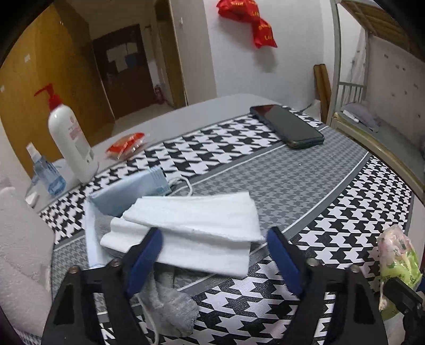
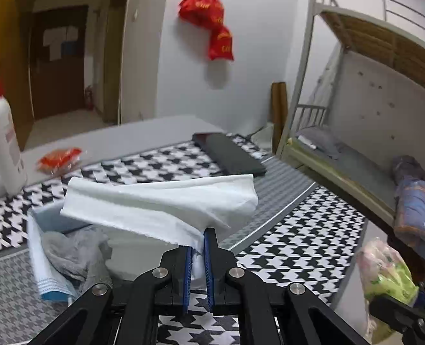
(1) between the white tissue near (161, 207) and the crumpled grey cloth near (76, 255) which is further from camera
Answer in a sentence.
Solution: The farther one is the crumpled grey cloth.
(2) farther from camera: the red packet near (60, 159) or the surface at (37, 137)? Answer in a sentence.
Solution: The farther one is the surface at (37, 137).
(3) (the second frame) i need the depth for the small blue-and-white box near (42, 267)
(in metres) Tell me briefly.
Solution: Estimated at 0.093 metres.
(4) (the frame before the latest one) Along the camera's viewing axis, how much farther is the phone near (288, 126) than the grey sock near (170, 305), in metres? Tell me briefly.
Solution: 0.167 metres.
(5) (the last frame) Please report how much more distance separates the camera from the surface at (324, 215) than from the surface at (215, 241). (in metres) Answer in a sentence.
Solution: That's about 0.166 metres.
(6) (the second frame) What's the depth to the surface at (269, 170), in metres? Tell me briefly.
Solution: 0.359 metres.
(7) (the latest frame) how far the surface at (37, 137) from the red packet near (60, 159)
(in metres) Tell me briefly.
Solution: 2.722 metres or so.
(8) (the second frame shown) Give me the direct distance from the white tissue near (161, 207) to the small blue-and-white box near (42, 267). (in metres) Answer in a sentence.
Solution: I'd say 0.112 metres.
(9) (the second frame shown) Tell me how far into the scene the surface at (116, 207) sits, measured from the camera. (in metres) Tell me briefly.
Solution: 0.094 metres from the camera.
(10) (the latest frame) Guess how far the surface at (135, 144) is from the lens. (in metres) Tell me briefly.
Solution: Estimated at 0.364 metres.
